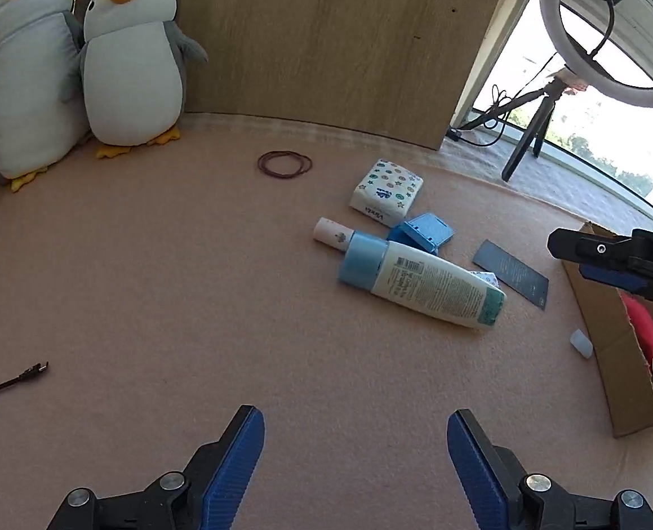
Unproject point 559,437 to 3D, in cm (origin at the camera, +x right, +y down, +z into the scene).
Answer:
(20.7, 14.7, 22.9)

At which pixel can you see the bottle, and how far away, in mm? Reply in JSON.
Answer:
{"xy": [422, 288], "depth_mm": 265}

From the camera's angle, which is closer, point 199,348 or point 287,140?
point 199,348

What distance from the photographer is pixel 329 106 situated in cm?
43.1

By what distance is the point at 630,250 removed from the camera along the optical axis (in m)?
0.128

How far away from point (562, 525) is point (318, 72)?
18.48 inches

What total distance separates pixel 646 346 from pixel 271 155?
48.4 centimetres

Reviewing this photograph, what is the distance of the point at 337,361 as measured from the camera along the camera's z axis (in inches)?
9.55

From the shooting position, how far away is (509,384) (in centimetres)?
25.5

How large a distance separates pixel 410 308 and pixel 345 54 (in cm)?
32.5

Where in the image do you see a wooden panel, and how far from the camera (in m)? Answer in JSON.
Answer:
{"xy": [309, 32], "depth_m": 0.361}

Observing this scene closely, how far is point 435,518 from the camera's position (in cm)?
17.9

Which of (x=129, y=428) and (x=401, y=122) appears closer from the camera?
(x=129, y=428)

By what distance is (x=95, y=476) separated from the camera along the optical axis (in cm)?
15.8

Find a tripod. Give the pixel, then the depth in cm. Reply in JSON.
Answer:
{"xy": [545, 108], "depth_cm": 42.2}

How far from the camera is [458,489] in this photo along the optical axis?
0.637 ft

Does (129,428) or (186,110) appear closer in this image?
(129,428)

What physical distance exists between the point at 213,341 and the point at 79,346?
11.1 centimetres

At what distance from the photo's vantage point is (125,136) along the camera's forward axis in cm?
32.9

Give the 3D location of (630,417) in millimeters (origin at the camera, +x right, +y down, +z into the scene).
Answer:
(303, 139, 221)

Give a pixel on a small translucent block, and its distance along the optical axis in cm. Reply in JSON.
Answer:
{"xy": [581, 343], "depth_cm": 29.2}
